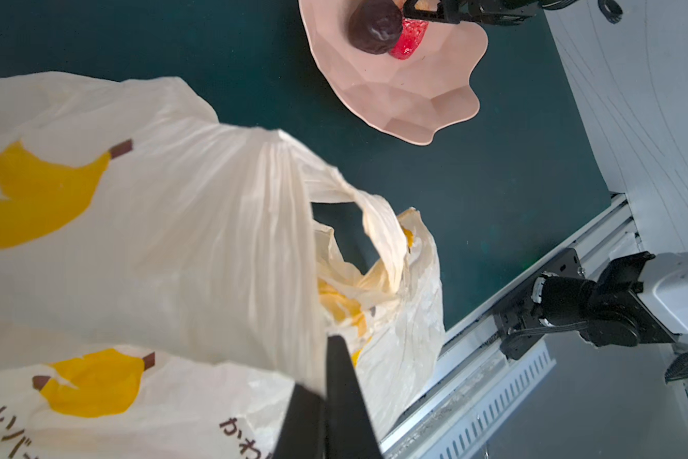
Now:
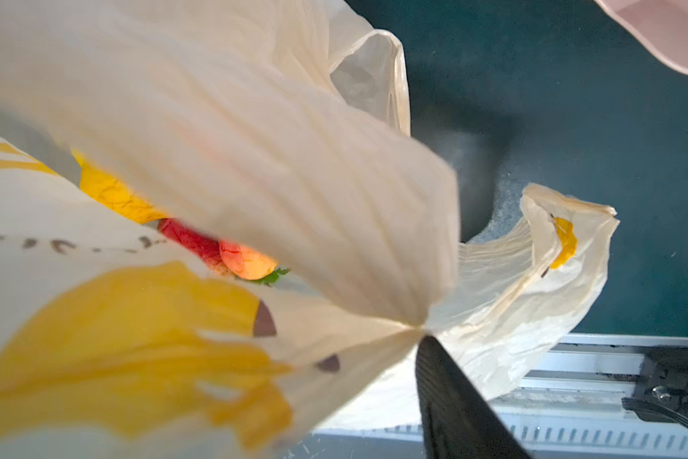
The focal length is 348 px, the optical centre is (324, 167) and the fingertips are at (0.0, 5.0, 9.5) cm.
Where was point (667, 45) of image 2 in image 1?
[408, 135]
